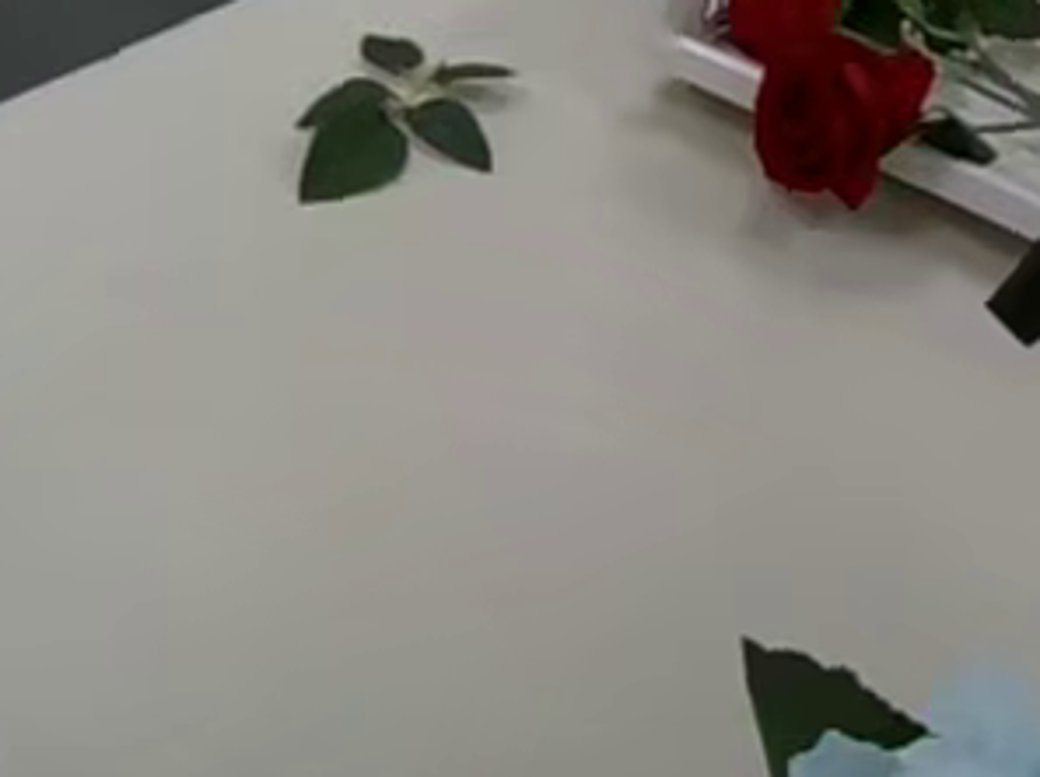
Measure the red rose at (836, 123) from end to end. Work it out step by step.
Physical size ~ 7.7 cm
Edges: (820, 190), (857, 44)
Size in pixels = sqrt((857 - 820)**2 + (190 - 44)**2) = 151 px
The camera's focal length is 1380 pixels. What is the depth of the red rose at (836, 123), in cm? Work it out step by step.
Depth = focal length * physical size / size in pixels = 1380 * 7.7 / 151 = 70.4 cm
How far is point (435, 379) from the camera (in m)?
0.552
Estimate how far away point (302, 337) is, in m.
0.552
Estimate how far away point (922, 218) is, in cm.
75.2
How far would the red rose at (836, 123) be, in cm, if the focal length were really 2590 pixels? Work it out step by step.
Depth = focal length * physical size / size in pixels = 2590 * 7.7 / 151 = 132.1 cm
